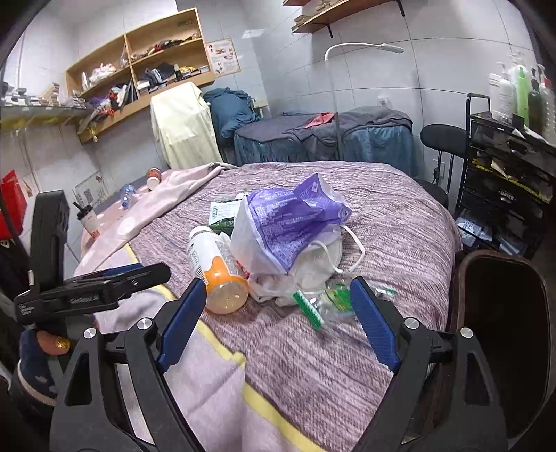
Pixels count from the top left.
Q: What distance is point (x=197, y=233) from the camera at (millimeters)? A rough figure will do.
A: 288 mm
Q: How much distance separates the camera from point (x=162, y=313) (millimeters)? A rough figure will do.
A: 78 mm
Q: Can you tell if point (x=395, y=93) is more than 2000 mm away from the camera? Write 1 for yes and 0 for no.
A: 0
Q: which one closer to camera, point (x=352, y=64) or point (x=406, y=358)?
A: point (x=406, y=358)
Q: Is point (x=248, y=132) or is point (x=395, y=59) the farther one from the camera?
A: point (x=248, y=132)
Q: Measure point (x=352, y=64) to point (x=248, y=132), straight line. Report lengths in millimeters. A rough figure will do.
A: 1031 mm
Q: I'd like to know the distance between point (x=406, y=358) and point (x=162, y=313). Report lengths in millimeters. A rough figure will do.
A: 97 mm
